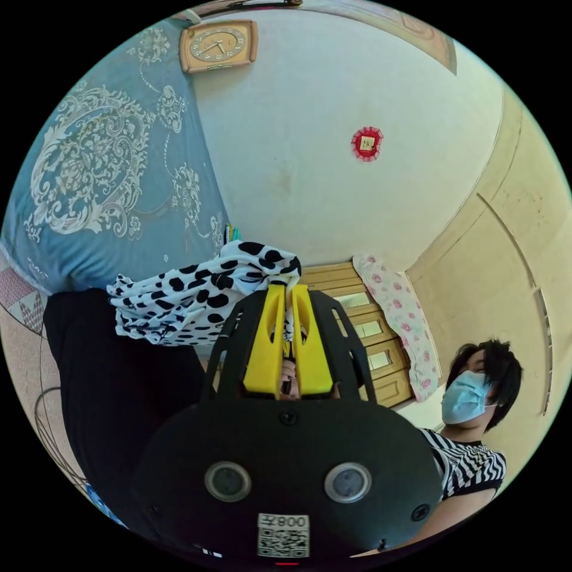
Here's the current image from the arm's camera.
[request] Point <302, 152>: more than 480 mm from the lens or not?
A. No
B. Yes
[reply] B
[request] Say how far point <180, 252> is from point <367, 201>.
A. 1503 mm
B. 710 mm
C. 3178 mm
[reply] A
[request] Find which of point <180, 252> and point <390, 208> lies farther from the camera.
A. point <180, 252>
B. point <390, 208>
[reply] B
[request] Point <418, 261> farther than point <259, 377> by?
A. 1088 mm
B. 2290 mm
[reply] B
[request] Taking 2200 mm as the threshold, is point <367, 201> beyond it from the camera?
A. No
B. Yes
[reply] A
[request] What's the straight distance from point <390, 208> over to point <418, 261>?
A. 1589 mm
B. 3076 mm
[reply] A
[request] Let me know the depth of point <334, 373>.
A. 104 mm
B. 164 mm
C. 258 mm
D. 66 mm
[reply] D
